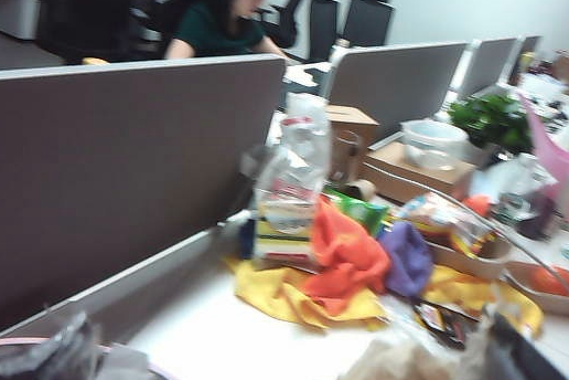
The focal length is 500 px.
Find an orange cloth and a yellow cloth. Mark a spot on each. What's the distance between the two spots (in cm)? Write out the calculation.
Orange cloth: at (353, 260), depth ~ 83.9 cm
Yellow cloth: at (453, 287), depth ~ 89.3 cm
Difference across the image ~ 19.1 cm
Depth difference = 89.3 - 83.9 = 5.4 cm
Distance = sqrt(difference across the image**2 + depth difference**2) = sqrt(19.1**2 + 5.4**2) = 19.8 cm
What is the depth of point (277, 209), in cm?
83.5
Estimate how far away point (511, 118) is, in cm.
144.3
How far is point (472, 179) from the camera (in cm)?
130.7
